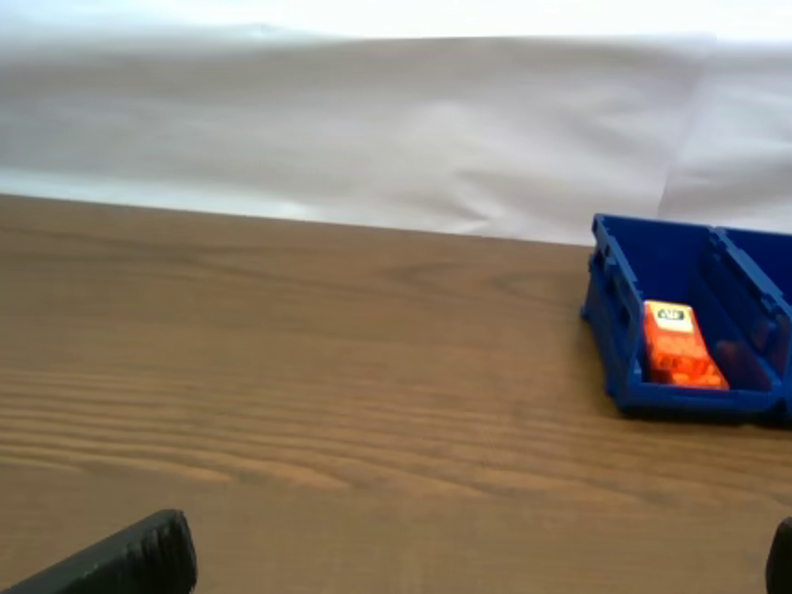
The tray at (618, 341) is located thirty-two centimetres from the end effector's fingertips.
